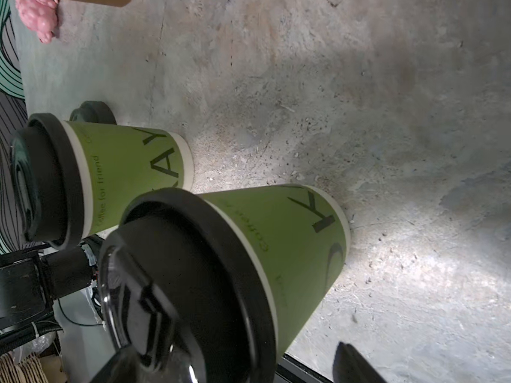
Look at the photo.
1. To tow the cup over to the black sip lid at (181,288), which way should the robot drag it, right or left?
Right.
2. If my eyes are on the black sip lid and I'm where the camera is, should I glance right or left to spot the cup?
Left.
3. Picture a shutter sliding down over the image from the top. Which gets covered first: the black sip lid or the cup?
The cup.
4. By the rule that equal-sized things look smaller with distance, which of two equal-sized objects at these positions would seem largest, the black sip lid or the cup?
The black sip lid.
